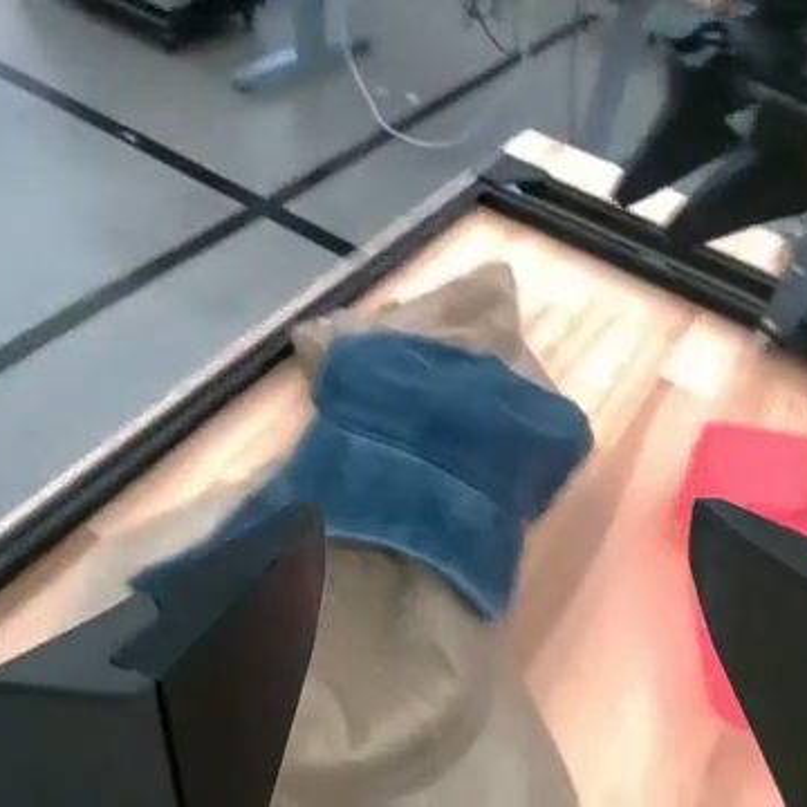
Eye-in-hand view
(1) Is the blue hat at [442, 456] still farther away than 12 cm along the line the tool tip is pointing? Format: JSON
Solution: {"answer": true}
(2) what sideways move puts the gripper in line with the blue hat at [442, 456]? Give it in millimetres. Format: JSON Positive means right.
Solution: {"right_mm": -14}
